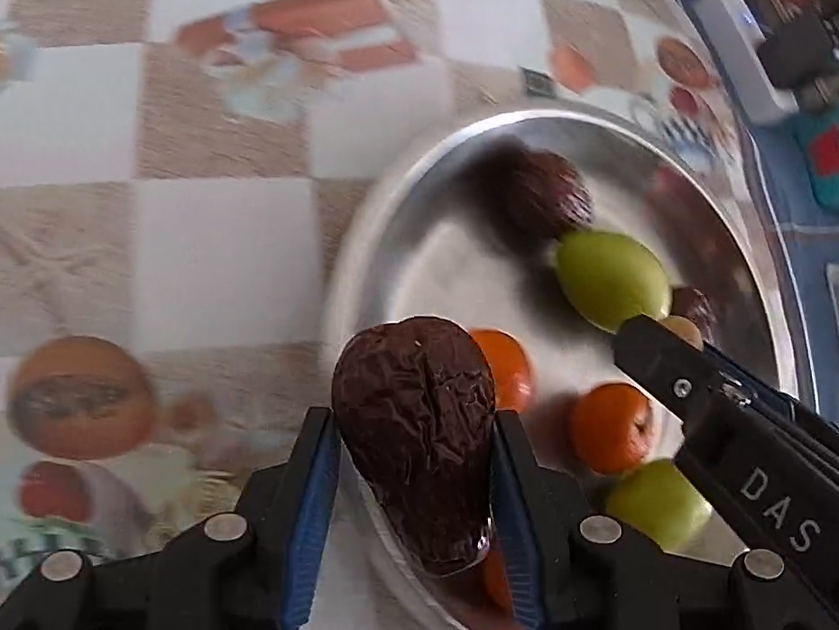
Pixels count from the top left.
Query: If the robot clears objects from left to right in the image, which does it pick first, the tan round fruit at 78,401 or the dark wrinkled date-like fruit at 413,393?
Result: The tan round fruit
Query: Suppose a depth sensor read the dark wrinkled date-like fruit at 413,393 as exactly as far away as the tan round fruit at 78,401, and the reading for the tan round fruit at 78,401 was accurate. Was the reading for the dark wrinkled date-like fruit at 413,393 too high or too low?
Result: Too high
Query: Someone sees this photo directly on a screen. Which half, left or right, should they look at to find the tan round fruit at 78,401?
Result: Left
Query: Someone ordered these by distance from the lens, farthest first: the dark wrinkled date-like fruit at 413,393, then the tan round fruit at 78,401. Is that wrong or correct?
Result: Wrong
